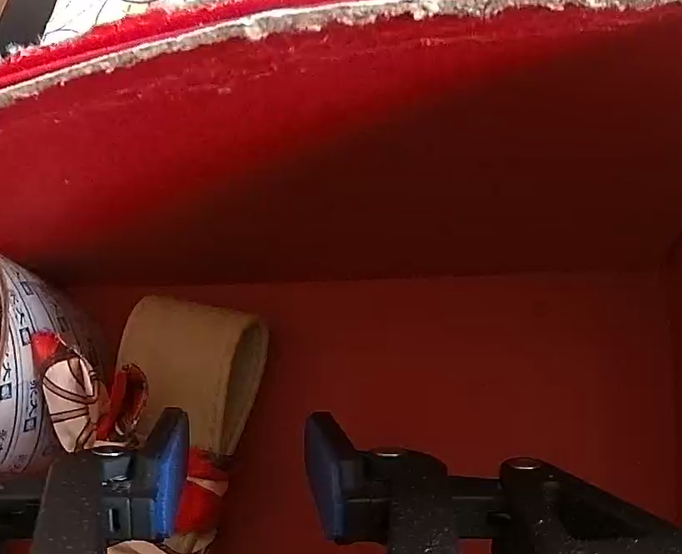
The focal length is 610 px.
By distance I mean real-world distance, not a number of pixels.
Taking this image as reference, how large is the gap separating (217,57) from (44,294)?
13.5cm

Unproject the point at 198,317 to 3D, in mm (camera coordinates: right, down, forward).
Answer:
(-44, 13, 190)

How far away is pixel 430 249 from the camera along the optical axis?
0.614ft

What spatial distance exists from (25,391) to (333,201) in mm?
115

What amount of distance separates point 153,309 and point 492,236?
0.11 m

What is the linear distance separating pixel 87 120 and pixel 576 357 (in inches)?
6.23

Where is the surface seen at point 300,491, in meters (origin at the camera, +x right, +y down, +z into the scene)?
(-0.012, 0.070, 0.196)

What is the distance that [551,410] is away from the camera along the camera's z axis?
18.6 cm

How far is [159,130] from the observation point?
0.13 metres

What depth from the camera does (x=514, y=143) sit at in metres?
0.13

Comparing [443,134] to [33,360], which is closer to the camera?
[443,134]

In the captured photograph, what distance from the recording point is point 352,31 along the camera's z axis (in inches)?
3.87

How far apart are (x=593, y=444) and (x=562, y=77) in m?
0.12

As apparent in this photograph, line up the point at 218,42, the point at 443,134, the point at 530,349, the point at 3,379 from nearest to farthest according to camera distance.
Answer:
1. the point at 218,42
2. the point at 443,134
3. the point at 3,379
4. the point at 530,349

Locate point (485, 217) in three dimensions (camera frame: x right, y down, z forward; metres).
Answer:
(0.039, -0.016, 0.164)

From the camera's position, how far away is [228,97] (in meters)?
0.12

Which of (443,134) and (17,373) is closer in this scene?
(443,134)

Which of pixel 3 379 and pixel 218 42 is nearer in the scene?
pixel 218 42

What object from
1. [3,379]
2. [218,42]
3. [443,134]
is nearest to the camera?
[218,42]

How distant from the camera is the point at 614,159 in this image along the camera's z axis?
0.13 metres

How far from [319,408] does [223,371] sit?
0.131 ft

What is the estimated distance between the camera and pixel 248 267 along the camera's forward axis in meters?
0.21

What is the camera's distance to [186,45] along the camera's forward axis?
10.1 centimetres
